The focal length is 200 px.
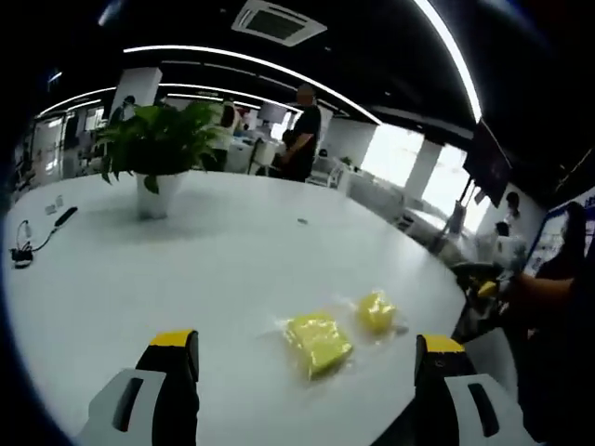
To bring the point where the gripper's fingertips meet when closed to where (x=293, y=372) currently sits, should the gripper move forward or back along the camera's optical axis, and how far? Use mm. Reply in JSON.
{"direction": "forward", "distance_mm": 107}

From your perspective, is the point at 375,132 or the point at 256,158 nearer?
the point at 256,158

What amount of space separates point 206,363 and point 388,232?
0.95 m

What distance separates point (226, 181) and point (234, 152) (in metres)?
2.33

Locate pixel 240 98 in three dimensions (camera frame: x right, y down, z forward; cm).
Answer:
(-239.5, -512.2, 533.0)

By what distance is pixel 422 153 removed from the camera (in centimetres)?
404.5

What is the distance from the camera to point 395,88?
2.61 metres

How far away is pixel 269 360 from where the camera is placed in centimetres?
23.5

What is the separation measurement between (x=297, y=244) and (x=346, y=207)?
24.86 inches

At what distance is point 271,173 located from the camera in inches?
104.22

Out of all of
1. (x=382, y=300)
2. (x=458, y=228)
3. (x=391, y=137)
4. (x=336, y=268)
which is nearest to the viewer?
(x=382, y=300)

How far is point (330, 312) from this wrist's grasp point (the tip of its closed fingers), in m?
0.25

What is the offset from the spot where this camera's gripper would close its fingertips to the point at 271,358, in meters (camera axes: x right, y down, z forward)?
(-0.048, 0.113, 0.117)

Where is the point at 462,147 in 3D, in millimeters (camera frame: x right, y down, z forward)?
(3692, -2278, 3182)

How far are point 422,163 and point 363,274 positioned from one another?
4.97 meters

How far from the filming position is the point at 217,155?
2221 millimetres

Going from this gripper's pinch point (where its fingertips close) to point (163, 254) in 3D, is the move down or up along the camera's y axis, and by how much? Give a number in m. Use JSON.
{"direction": "up", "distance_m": 0.027}

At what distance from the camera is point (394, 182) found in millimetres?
4699

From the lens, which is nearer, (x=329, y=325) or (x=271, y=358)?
(x=271, y=358)

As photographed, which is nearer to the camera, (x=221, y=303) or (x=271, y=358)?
(x=271, y=358)

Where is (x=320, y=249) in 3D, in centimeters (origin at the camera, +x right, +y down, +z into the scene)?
(3.6, 1.9, 56.4)

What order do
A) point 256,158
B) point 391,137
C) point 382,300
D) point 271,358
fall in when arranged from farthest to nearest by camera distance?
point 391,137, point 256,158, point 382,300, point 271,358

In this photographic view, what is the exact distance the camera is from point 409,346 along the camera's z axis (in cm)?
32.9

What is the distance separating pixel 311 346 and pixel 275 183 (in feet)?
3.16

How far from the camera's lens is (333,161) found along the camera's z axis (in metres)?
3.31

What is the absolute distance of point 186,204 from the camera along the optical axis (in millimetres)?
530

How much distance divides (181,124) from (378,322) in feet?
1.94
